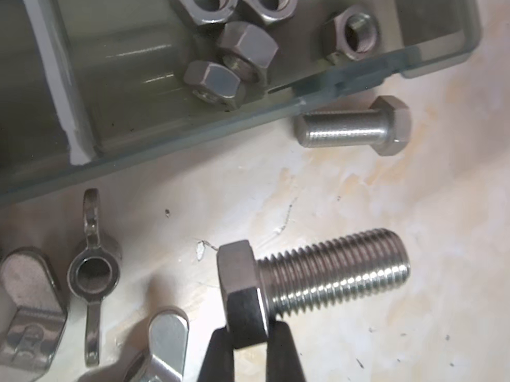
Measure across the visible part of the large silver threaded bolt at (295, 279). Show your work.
Real size ≈ 5.0 cm
Edges: (223, 298), (406, 251)
Size in pixels = √((406 − 223)² + (298 − 251)²) = 189 px
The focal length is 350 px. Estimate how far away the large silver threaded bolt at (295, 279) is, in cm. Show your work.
Depth = focal length × real size / size in pixels = 350 × 5.0 / 189 = 9.3 cm
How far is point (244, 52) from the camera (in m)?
0.126
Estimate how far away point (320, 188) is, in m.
0.168
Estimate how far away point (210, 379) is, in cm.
7.3
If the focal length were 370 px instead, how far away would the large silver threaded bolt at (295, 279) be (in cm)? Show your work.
Depth = focal length × real size / size in pixels = 370 × 5.0 / 189 = 9.8 cm
